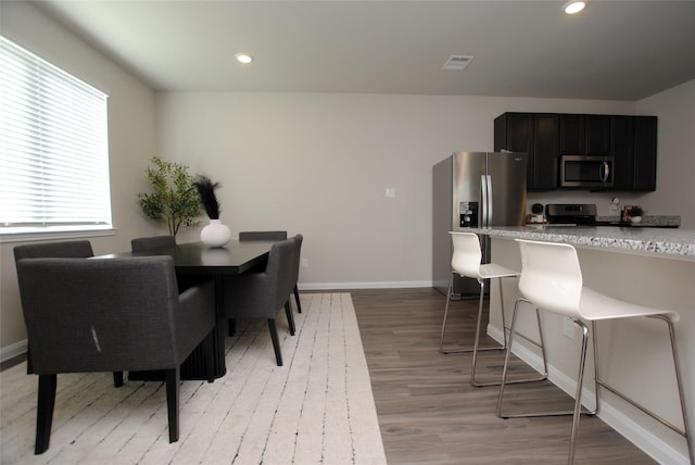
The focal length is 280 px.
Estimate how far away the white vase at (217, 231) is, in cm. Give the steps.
Edge pixels: (200, 233), (231, 233)
True size ≈ 24.5 cm
Apparent size = 231 - 200 = 31 px
Distance = focal length * true size / apparent size = 280 * 24.5 / 31 = 221.3 cm
